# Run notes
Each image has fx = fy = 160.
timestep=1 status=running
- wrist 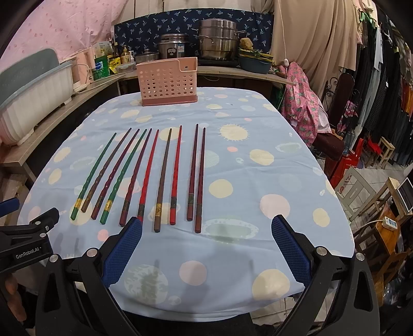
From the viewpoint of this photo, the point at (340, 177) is 39 in away.
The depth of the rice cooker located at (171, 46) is 34 in.
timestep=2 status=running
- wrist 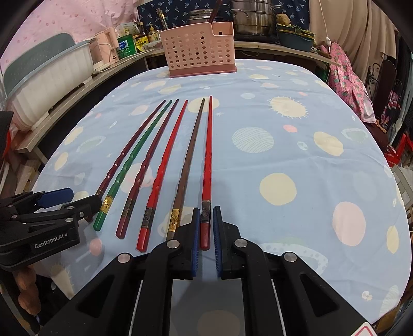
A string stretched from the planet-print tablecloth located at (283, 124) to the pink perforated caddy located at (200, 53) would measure 12 in.
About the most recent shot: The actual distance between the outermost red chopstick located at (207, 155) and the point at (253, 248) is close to 5 in.
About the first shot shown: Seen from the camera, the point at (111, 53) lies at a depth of 38 in.
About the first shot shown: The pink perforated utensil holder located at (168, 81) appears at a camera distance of 16 in.
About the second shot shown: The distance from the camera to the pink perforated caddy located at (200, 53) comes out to 13 in.
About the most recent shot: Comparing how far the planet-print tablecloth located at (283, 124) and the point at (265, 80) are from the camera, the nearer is the planet-print tablecloth located at (283, 124).
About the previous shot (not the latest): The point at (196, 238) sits 7 in from the camera.
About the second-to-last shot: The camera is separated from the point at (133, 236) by 4 in.
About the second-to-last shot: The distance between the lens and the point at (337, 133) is 40 in.
